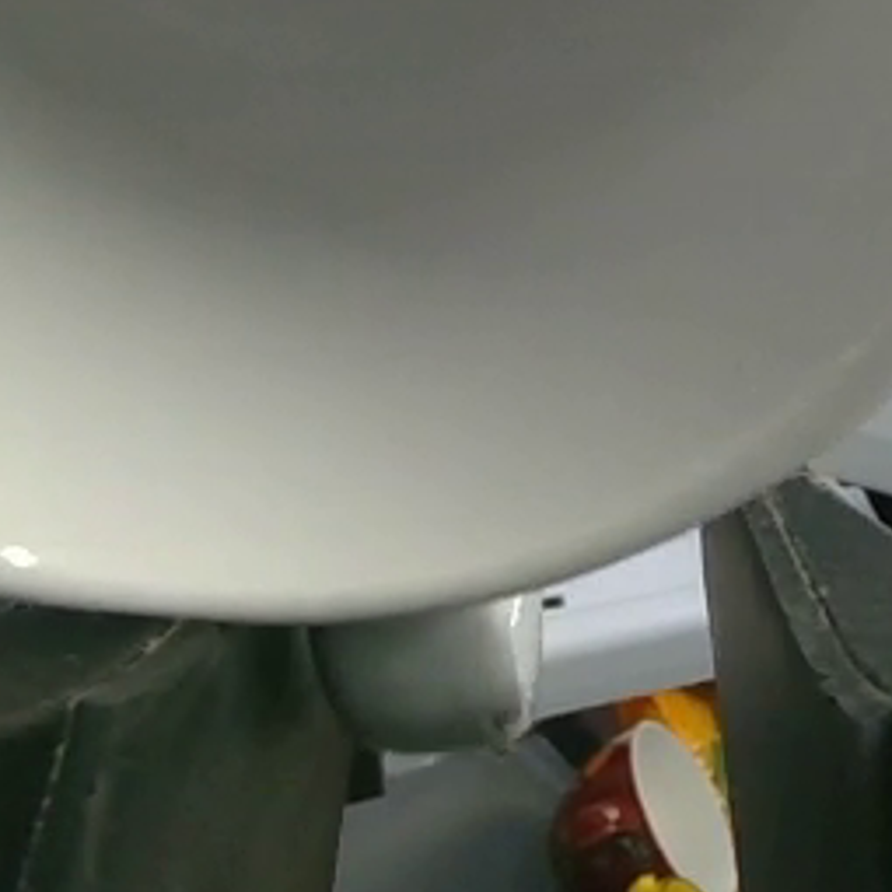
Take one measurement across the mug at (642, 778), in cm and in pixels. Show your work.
True span ≈ 8.5 cm
Edge pixels: (641, 725), (645, 876)
Span in pixels = √((645 − 641)² + (876 − 725)²) = 151 px
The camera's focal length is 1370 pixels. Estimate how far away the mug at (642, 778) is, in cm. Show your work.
Distance = focal length × true span / span in pixels = 1370 × 8.5 / 151 = 77.1 cm
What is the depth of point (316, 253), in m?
0.112
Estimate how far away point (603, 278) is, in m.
0.100
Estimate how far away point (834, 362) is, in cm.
7.9
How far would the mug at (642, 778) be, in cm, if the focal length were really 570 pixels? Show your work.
Distance = focal length × true span / span in pixels = 570 × 8.5 / 151 = 32.1 cm
